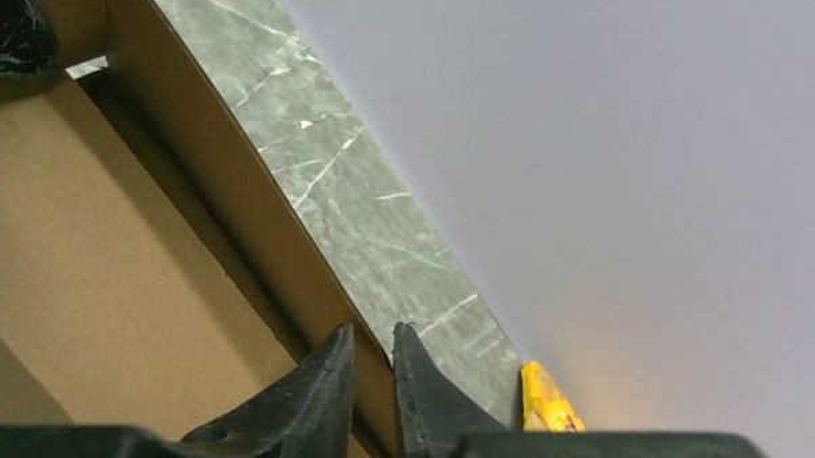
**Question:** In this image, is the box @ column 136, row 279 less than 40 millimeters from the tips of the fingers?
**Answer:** No.

